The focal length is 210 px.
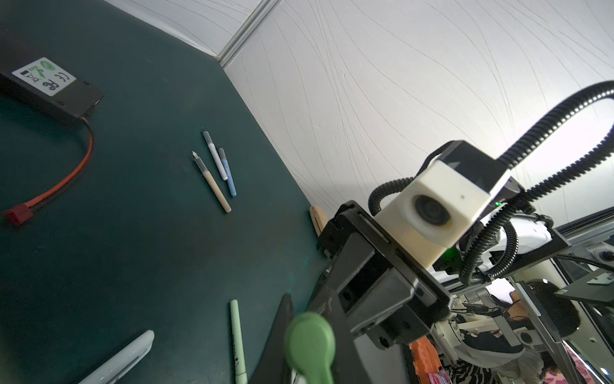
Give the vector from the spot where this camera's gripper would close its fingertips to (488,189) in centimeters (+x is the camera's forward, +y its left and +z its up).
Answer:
(1.0, -9.0, 4.8)

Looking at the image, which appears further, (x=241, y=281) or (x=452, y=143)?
(x=241, y=281)

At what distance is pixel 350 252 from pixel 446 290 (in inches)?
2.85

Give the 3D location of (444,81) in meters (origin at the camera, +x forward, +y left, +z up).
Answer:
(0.605, -0.398, 0.270)

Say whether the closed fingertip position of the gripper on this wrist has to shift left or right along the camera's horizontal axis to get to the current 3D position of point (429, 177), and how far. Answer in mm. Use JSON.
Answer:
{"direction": "right", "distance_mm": 64}

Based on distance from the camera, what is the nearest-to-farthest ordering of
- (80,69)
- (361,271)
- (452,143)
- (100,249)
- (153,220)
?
(452,143)
(361,271)
(100,249)
(153,220)
(80,69)

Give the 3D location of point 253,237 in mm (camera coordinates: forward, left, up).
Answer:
(416, 95, -96)

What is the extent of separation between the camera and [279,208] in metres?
0.549

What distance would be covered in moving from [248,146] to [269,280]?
0.342m

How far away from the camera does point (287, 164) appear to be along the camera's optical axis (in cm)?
78.4

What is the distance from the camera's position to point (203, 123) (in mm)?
482

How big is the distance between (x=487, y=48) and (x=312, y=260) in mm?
692

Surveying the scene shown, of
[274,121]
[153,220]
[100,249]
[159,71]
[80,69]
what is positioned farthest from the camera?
[274,121]

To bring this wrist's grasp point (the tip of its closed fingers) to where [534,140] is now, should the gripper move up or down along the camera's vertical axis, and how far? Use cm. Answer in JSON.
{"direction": "up", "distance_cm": 7.5}

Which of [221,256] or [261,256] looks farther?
[261,256]

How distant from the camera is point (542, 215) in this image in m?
0.351

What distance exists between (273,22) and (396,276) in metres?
0.822

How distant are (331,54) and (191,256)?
0.661 metres

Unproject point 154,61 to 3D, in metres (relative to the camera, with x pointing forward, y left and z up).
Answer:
(0.455, 0.314, 0.244)

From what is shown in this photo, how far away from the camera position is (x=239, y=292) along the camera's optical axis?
1.070ft

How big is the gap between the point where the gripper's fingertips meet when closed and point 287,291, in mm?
350

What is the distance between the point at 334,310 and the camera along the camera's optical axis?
0.258 ft

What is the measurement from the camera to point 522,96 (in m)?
0.561

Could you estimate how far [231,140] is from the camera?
1.763 ft

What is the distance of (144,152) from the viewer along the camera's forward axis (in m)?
0.322

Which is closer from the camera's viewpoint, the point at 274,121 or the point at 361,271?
the point at 361,271

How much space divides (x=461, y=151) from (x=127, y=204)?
33.9cm
